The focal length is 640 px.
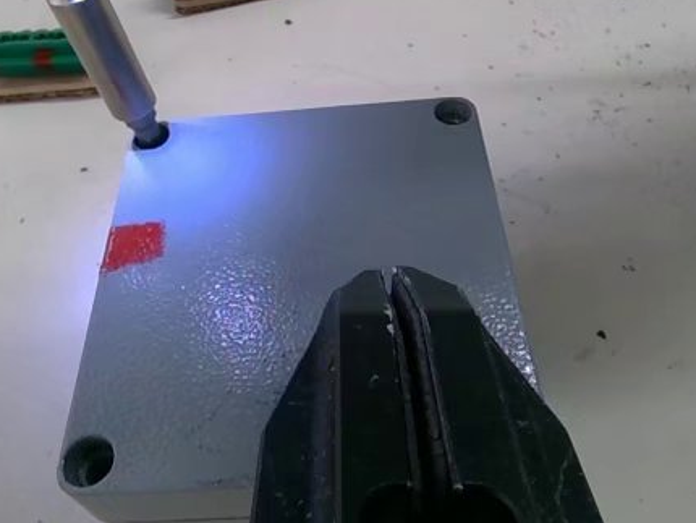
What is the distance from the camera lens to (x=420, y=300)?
0.087 meters

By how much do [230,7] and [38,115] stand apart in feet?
0.280

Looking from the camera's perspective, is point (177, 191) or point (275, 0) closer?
point (177, 191)

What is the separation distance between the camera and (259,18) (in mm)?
242

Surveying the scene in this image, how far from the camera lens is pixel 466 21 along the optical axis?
0.236 m

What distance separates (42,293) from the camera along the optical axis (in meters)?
0.174

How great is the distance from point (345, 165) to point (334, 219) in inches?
0.52

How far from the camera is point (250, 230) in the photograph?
0.116m

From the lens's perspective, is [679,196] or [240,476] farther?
[679,196]

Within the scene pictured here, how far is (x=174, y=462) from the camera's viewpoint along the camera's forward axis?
0.092 m

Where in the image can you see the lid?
(295,217)

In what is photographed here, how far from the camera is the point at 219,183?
12.3 centimetres

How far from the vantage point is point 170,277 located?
0.110 metres

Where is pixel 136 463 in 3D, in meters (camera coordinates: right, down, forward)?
(-0.031, 0.029, 0.092)

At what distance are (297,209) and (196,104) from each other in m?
0.114

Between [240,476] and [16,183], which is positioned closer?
[240,476]

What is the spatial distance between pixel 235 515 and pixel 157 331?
0.031 meters

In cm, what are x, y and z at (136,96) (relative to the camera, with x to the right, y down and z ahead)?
(-4.1, -3.2, 12.1)
